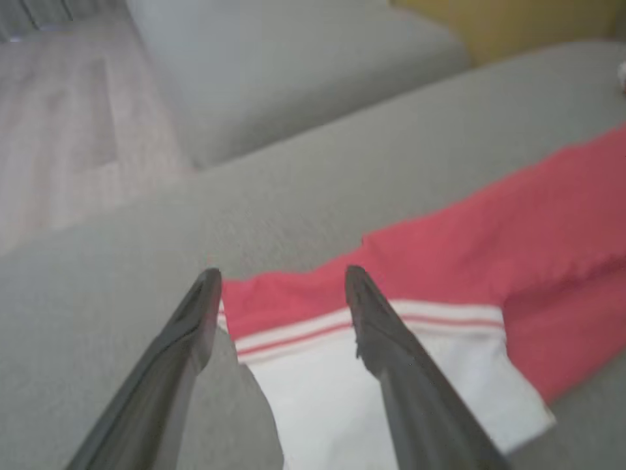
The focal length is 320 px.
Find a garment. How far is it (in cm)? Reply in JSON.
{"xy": [558, 255], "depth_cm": 20.4}
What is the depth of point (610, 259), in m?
0.20
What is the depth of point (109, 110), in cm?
136.5
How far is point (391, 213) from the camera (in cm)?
27.5
